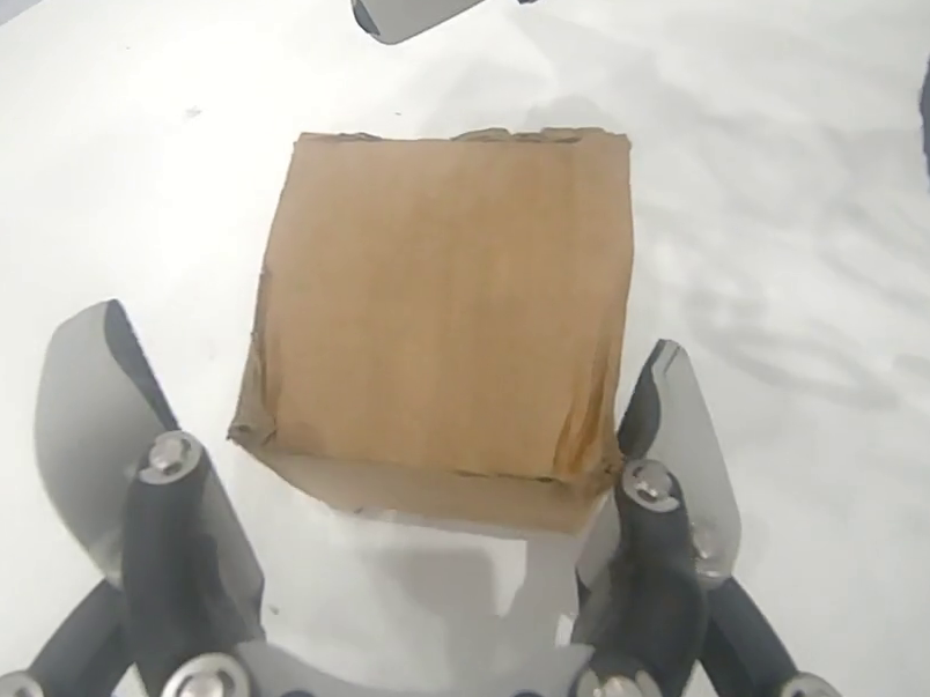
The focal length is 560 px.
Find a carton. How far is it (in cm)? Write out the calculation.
Pixel: (443, 328)
Endpoints: (254, 311), (622, 335)
Size in pixels = sqrt((622 - 254)^2 + (335 - 311)^2) = 369 px
True size ≈ 7.5 cm
Depth = focal length * true size / size in pixels = 560 * 7.5 / 369 = 11.4 cm
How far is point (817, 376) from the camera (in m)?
0.178
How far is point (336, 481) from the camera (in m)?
0.131
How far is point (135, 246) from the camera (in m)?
0.245
